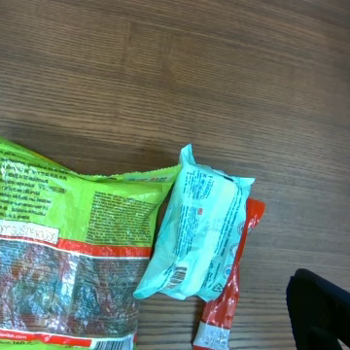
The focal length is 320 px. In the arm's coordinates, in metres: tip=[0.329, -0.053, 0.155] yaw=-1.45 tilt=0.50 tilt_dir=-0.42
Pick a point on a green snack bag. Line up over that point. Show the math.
Green snack bag: pixel (63, 254)
Going straight down, the gripper lands at: (80, 215)
Offset right in the image ≈ -0.012 m
Offset up in the image ≈ -0.029 m
Image right, in the arm's axes = (cos(yaw), sin(yaw)) = (cos(-1.45), sin(-1.45)) = (0.121, -0.993)
Image up, in the arm's axes = (-sin(yaw), cos(yaw)) = (0.993, 0.121)
Move = offset right × image right + offset up × image up = -0.012 × (0.121, -0.993) + (-0.029) × (0.993, 0.121) = (-0.030, 0.008) m
Goal = tip + move = (0.329, -0.053) + (-0.030, 0.008) = (0.299, -0.045) m
Distance to move = √((-0.030)² + 0.008²) = 0.031 m
Lined up before moving (within 0.02 m)? 0.031 ≥ 0.02, so no
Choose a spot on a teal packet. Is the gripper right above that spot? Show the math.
Teal packet: pixel (198, 233)
Going straight down, the gripper lands at: (80, 215)
Offset right in the image ≈ 0.093 m
Offset up in the image ≈ -0.017 m
Image right, in the arm's axes = (cos(yaw), sin(yaw)) = (cos(-1.45), sin(-1.45)) = (0.121, -0.993)
Image up, in the arm's axes = (-sin(yaw), cos(yaw)) = (0.993, 0.121)
Move = offset right × image right + offset up × image up = 0.093 × (0.121, -0.993) + (-0.017) × (0.993, 0.121) = (-0.006, -0.094) m
Goal = tip + move = (0.329, -0.053) + (-0.006, -0.094) = (0.323, -0.147) m
Distance to move = √((-0.006)² + (-0.094)²) = 0.094 m
Lined up (within 0.02 m)? 0.094 ≥ 0.02, so no
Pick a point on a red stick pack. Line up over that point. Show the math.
Red stick pack: pixel (229, 298)
Going straight down, the gripper lands at: (80, 215)
Offset right in the image ≈ 0.134 m
Offset up in the image ≈ -0.082 m
Image right, in the arm's axes = (cos(yaw), sin(yaw)) = (cos(-1.45), sin(-1.45)) = (0.121, -0.993)
Image up, in the arm's axes = (-sin(yaw), cos(yaw)) = (0.993, 0.121)
Move = offset right × image right + offset up × image up = 0.134 × (0.121, -0.993) + (-0.082) × (0.993, 0.121) = (-0.065, -0.143) m
Goal = tip + move = (0.329, -0.053) + (-0.065, -0.143) = (0.264, -0.196) m
Distance to move = √((-0.065)² + (-0.143)²) = 0.157 m
Lined up before moving (within 0.02 m)? 0.157 ≥ 0.02, so no
